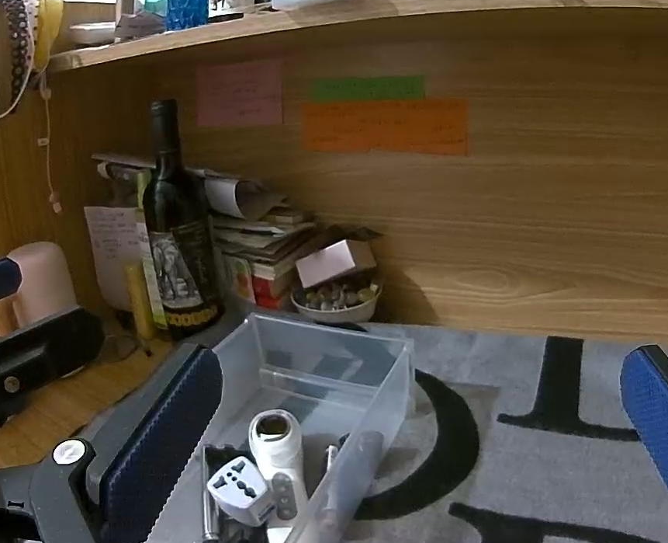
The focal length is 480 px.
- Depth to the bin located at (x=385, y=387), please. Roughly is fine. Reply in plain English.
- Estimated at 35 cm.
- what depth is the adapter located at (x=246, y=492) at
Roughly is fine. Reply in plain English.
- It's 29 cm away.
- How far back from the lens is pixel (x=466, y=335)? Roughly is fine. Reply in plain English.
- Roughly 52 cm from the viewpoint.
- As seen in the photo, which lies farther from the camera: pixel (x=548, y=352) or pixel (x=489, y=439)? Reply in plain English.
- Pixel (x=548, y=352) is further away.
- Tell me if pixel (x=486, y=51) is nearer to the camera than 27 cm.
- No
